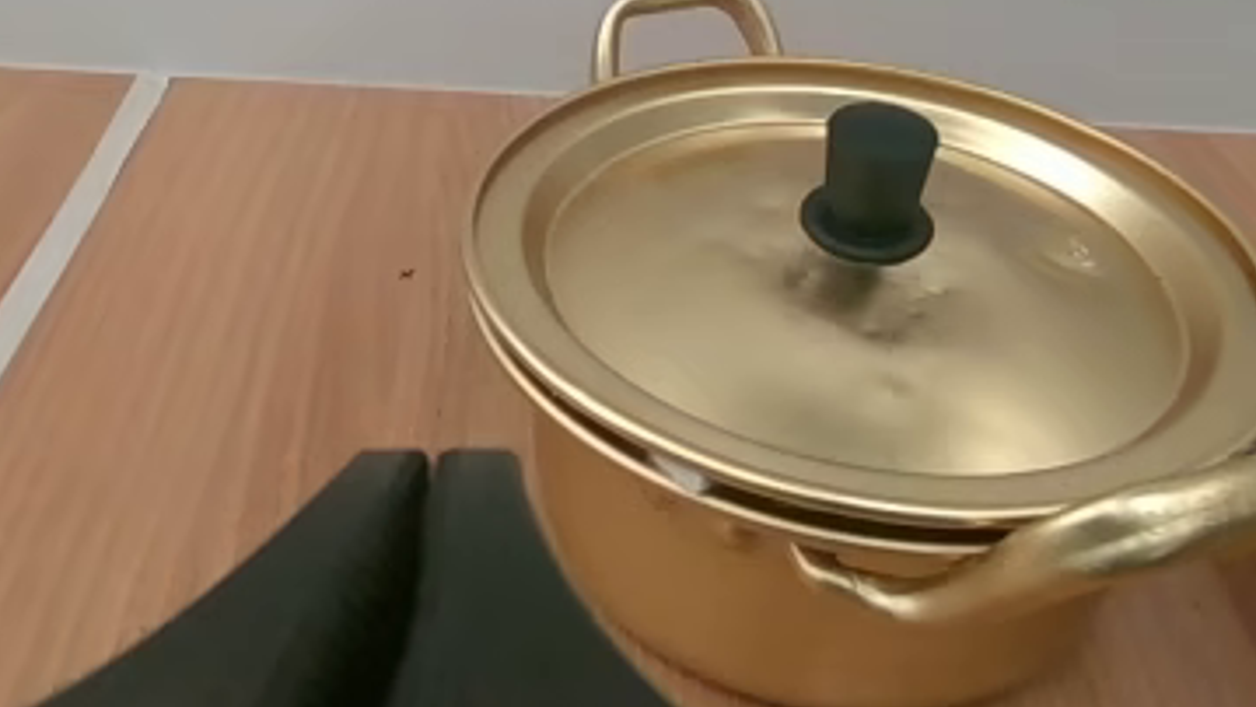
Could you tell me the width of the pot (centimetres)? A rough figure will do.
16 cm

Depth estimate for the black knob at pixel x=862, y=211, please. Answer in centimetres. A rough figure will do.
28 cm

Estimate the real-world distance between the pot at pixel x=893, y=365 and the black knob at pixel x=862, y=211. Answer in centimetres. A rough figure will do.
4 cm

